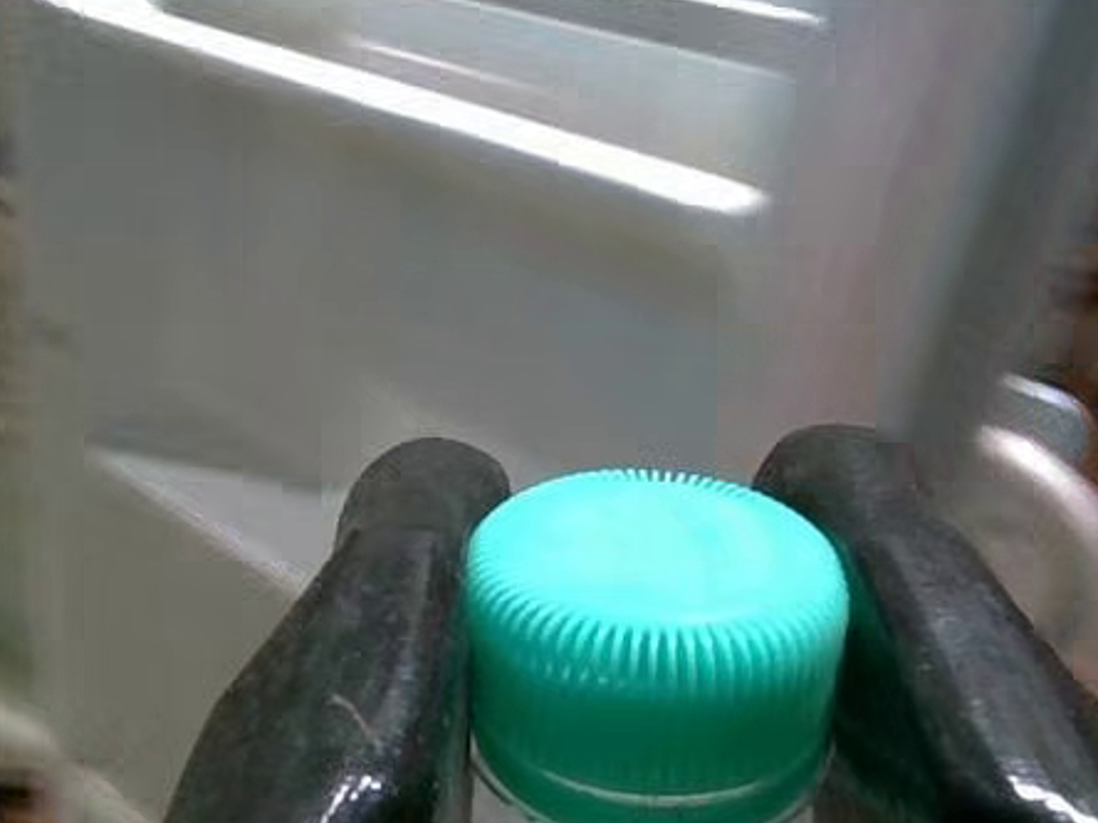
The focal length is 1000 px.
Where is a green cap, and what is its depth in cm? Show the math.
Pixel: (654, 614)
Opposite edges: (473, 659), (839, 659)
Size in pixels = 839 - 473 = 366 px
True size ~ 2.6 cm
Distance = focal length * true size / size in pixels = 1000 * 2.6 / 366 = 7.1 cm
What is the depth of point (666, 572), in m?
0.073
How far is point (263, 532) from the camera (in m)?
0.465
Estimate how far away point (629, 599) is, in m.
0.070
